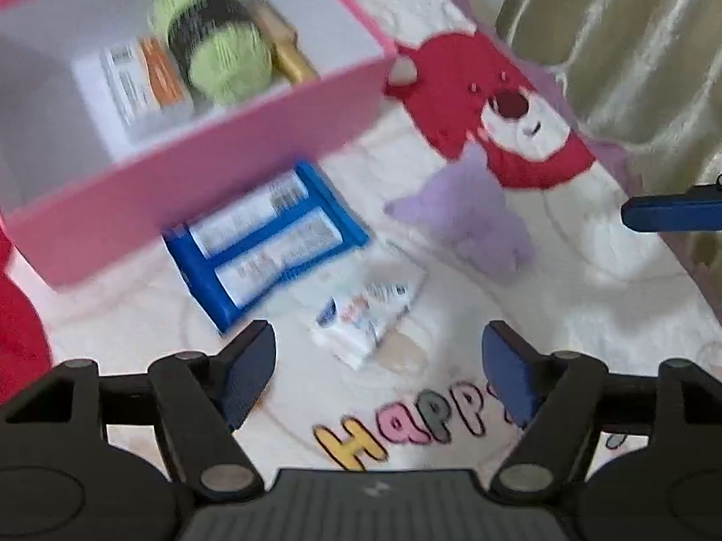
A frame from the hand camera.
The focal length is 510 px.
Drawing a vertical line through the green yarn ball, how many of the small white packet at pixel 368,320 and the green yarn ball lie strictly to its left in the picture: none or one?
None.

To line the purple plush up horizontally with the blue package in the image, which way should it slide, left or right?
Left.

If the purple plush is going to bump into the blue package by moving sideways, it has to move which way in the picture, left or right?
Left.

After turning this image 90 degrees to the right, is the green yarn ball in the top or bottom half?
Top.

